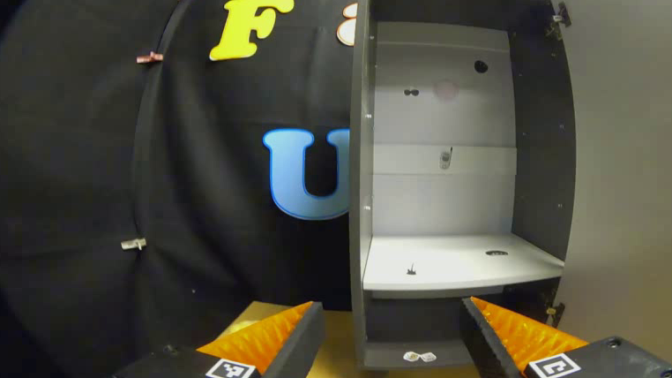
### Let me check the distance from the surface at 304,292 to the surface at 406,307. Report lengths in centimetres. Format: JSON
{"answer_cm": 37.4}

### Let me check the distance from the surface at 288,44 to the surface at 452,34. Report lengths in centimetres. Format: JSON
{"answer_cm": 51.9}

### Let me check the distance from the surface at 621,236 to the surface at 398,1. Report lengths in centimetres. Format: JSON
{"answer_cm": 62.9}

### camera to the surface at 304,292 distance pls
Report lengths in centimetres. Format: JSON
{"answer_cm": 87.9}

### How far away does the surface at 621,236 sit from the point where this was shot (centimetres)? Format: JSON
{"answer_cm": 21.6}

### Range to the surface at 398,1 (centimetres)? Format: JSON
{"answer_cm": 45.9}

